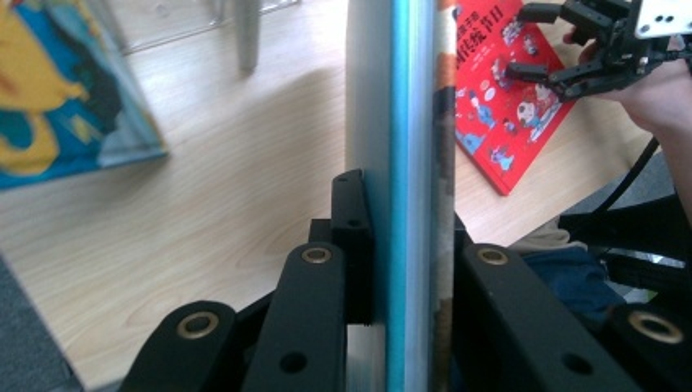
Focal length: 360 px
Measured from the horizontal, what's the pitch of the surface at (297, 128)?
0°
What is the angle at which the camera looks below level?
69°
